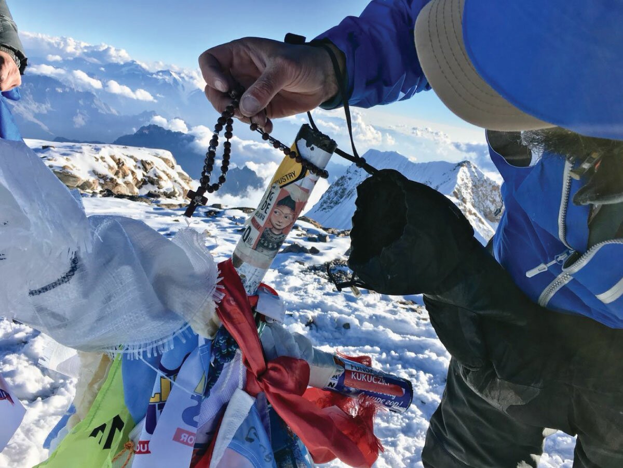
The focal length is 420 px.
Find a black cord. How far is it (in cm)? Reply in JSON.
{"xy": [346, 110], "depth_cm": 56.8}
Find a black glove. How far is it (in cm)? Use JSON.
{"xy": [405, 235], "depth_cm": 46.0}
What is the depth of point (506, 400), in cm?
55.7
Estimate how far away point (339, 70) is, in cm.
55.5
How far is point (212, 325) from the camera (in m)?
0.550
